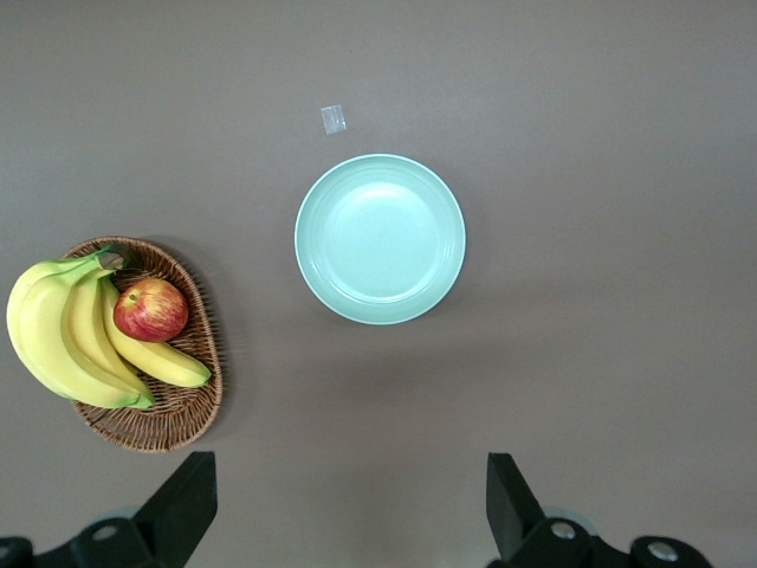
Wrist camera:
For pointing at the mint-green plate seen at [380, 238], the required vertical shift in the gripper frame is up.
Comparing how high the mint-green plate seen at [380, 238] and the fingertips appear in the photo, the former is higher.
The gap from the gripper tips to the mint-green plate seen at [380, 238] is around 403 mm.
